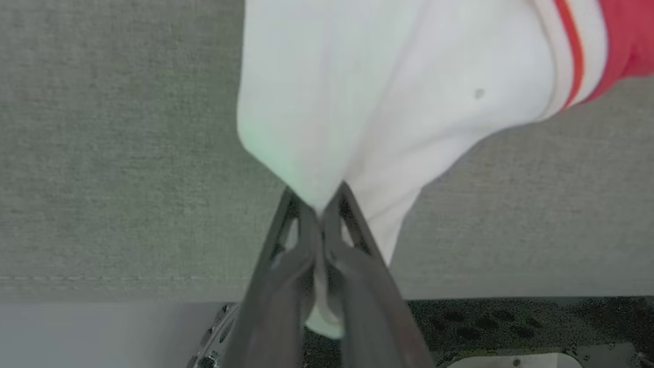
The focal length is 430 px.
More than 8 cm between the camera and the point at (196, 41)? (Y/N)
Y.
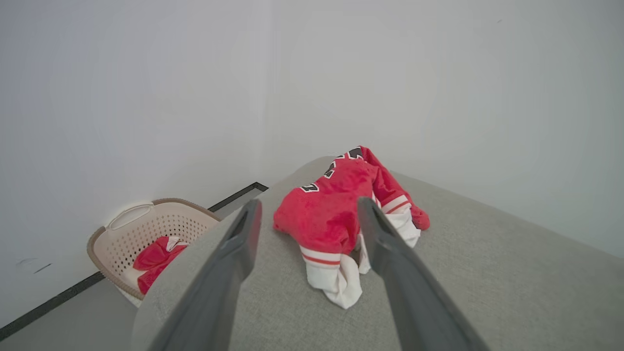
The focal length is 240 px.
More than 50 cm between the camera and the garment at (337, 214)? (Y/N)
N.
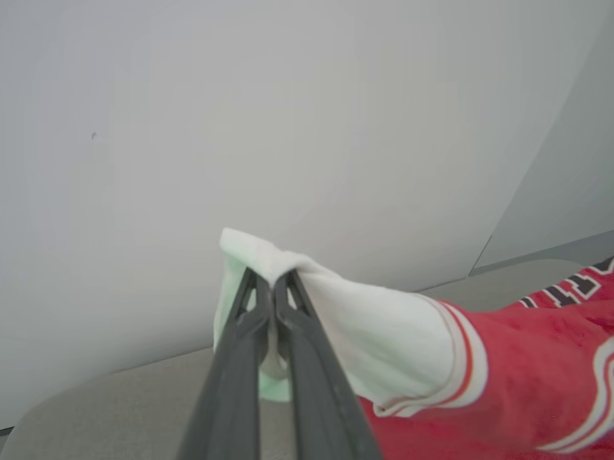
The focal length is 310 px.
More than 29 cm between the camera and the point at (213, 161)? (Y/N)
Y.
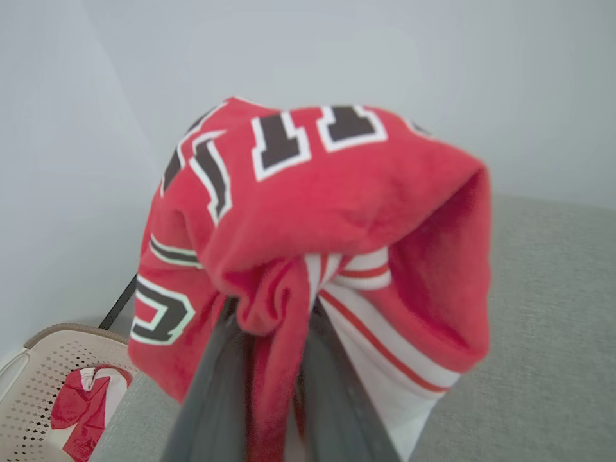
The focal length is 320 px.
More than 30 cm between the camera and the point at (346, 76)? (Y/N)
Y.
